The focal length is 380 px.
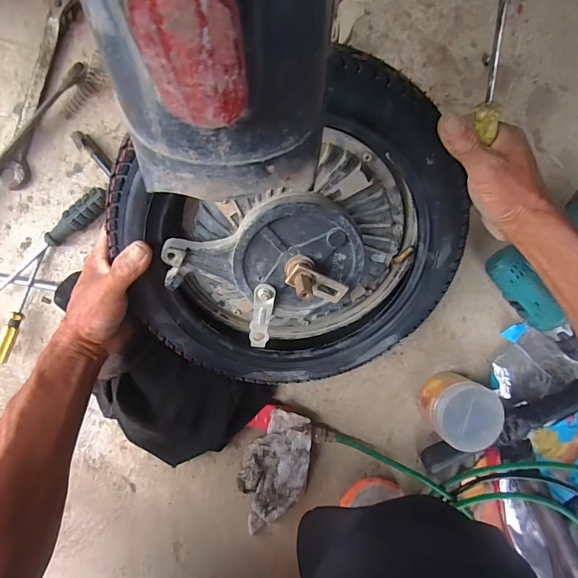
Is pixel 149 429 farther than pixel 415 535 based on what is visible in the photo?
Yes

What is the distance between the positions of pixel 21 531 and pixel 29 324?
11.50 inches

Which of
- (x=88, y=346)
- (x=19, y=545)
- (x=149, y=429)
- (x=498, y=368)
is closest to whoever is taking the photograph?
(x=19, y=545)

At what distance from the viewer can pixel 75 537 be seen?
1.738 ft

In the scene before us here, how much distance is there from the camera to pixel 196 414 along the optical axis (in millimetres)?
455

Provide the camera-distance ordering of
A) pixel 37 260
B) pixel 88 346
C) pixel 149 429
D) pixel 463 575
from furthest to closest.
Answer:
pixel 37 260, pixel 149 429, pixel 88 346, pixel 463 575

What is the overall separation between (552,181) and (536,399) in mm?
311

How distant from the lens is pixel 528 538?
559 millimetres

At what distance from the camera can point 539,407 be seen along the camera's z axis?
1.761ft

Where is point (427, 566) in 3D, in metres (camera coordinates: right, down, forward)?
(0.086, 0.172, 0.235)

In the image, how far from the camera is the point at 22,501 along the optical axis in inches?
11.55

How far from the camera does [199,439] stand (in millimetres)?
470

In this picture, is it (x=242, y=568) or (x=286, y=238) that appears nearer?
(x=286, y=238)

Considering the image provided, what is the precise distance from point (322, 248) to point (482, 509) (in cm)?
46.5

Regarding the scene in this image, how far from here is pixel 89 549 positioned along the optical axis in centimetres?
53.1

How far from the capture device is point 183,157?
0.615ft

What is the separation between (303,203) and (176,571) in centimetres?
53.9

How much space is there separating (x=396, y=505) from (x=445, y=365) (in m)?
0.320

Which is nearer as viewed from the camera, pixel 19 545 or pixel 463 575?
pixel 463 575

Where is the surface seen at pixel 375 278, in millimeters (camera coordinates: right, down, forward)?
(96, -12, 424)

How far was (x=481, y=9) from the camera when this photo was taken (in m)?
0.543

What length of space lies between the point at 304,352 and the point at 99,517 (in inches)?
14.81

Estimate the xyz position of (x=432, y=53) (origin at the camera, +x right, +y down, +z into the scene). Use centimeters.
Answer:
(20.3, -33.3, 53.7)
